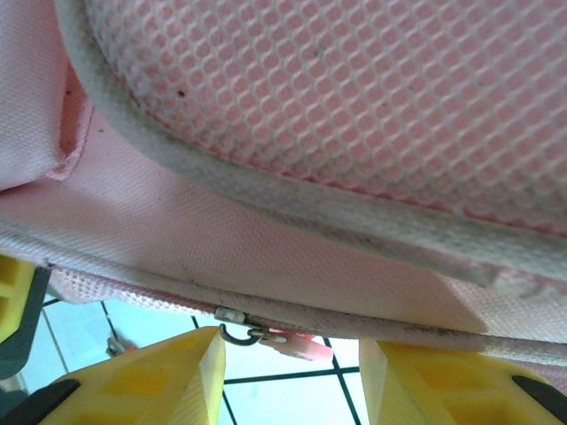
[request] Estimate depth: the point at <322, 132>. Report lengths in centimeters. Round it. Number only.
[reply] 6
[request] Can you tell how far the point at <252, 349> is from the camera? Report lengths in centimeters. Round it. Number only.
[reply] 24
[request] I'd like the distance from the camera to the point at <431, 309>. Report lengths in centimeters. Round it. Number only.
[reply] 7
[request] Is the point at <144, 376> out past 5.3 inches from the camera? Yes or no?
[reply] no
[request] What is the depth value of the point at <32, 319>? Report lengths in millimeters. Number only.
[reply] 106
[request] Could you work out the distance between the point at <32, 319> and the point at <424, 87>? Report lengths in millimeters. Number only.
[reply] 124
